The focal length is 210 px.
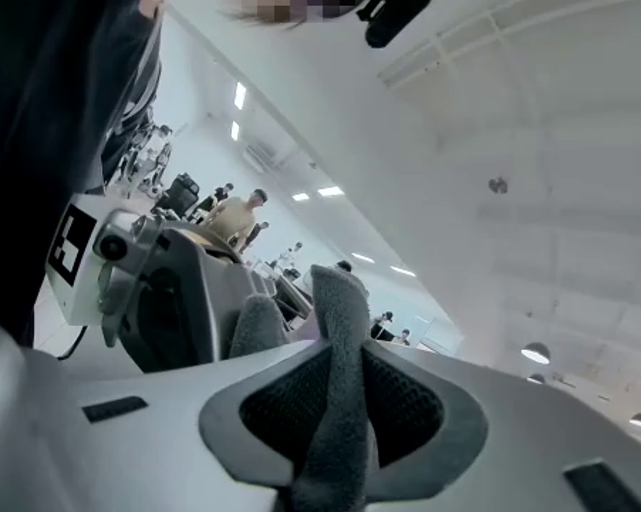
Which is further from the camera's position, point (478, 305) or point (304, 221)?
point (304, 221)

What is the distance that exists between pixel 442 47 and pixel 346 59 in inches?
40.37

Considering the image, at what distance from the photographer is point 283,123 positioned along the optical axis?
76.53 inches

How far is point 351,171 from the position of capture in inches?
88.21

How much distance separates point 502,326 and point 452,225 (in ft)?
12.611

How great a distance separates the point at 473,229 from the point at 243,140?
6.699 meters

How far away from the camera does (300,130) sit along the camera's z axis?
1.922 meters

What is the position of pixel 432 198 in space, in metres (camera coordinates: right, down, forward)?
(1.605, -0.820, 2.758)

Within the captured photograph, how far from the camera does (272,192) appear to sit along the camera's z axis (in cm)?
661.4

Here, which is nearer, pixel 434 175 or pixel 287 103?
pixel 287 103

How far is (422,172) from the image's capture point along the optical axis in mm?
2561

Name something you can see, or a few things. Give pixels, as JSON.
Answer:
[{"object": "cloth", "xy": [337, 410]}]

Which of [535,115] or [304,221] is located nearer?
[535,115]

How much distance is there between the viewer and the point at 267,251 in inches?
270.21

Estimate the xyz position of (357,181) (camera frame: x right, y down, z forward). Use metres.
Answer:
(0.407, -0.842, 2.305)

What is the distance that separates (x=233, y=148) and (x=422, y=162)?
5825 mm

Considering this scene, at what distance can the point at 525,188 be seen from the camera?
78.76 inches

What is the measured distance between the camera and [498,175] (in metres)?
2.167
